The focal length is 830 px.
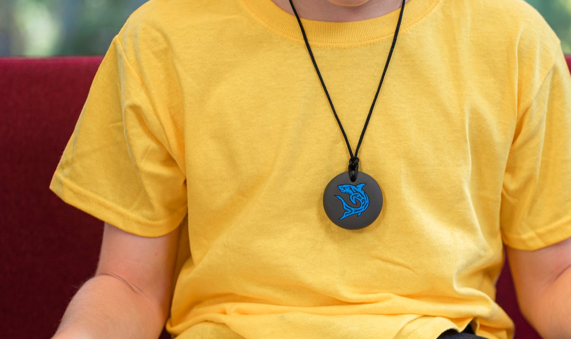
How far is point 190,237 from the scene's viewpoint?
33.1 inches

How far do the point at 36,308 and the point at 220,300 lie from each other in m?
0.39

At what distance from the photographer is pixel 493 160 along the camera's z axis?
82 centimetres

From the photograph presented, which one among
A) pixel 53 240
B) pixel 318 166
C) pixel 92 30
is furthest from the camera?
pixel 92 30

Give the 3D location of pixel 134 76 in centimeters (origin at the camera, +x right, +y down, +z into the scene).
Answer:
(-14, -9, 83)

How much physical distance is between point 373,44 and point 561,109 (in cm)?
21

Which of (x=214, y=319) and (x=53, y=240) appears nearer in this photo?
(x=214, y=319)

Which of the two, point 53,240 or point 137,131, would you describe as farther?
point 53,240

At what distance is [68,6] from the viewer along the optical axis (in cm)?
225

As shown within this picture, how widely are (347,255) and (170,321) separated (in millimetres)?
211

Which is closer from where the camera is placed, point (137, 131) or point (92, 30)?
point (137, 131)

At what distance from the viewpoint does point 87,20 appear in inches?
88.5

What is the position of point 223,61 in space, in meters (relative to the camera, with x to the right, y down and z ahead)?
(-0.06, -0.11, 0.83)

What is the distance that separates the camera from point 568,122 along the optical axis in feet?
2.75

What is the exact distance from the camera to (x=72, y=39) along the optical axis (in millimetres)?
2250

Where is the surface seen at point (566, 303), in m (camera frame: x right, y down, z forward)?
(0.27, 0.13, 0.78)

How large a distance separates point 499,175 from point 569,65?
423 millimetres

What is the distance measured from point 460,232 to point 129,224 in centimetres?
32

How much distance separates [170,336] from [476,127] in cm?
54

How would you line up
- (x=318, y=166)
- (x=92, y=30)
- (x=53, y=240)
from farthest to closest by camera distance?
(x=92, y=30)
(x=53, y=240)
(x=318, y=166)

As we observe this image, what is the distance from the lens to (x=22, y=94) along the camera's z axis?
114 centimetres

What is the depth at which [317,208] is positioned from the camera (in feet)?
2.62

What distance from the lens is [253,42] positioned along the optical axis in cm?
84
